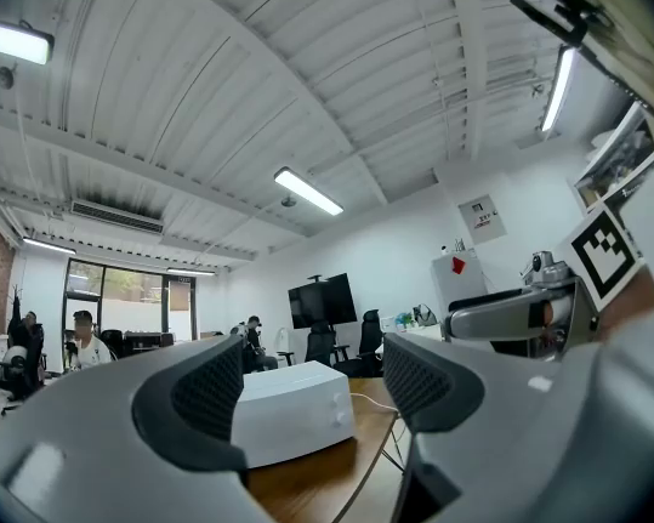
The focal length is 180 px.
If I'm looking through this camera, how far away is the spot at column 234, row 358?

Depth: 7.1 cm.

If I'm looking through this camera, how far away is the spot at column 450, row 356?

Depth: 5.6 cm.

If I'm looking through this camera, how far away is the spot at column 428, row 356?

Depth: 6.1 cm.

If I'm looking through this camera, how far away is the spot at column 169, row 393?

Depth: 3.5 cm.

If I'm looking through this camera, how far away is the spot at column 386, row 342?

Depth: 8.6 cm.

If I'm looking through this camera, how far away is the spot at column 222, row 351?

Depth: 6.4 cm.

